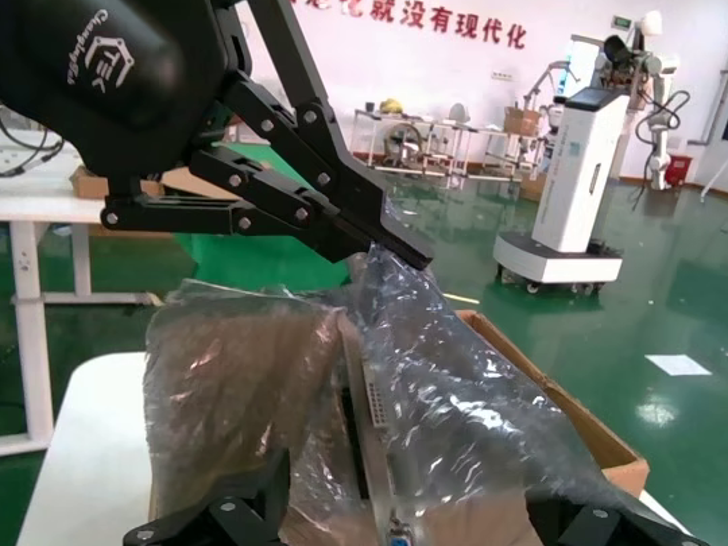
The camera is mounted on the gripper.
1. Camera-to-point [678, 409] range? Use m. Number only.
2.12
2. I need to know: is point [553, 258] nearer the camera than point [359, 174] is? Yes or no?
no
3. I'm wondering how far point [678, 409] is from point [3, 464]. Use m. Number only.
2.35
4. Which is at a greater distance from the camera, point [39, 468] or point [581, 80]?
point [581, 80]
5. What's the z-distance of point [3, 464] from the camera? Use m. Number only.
1.42
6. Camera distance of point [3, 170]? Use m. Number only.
1.39
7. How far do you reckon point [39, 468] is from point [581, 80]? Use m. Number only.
7.26
